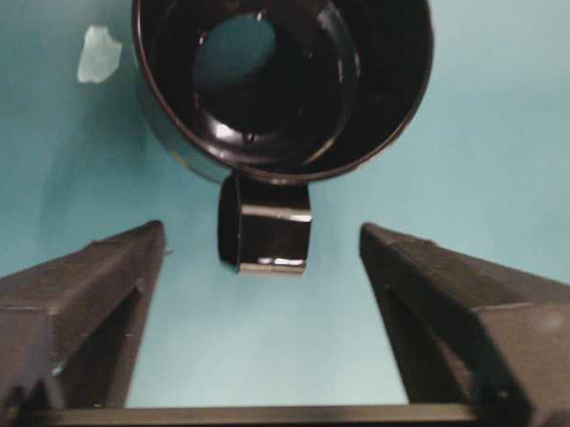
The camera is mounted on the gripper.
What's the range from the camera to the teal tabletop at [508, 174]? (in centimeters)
22
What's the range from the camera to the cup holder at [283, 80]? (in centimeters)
19
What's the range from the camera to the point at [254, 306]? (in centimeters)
19
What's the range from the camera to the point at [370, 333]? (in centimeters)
20
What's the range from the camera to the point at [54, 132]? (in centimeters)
18
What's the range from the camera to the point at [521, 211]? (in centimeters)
22
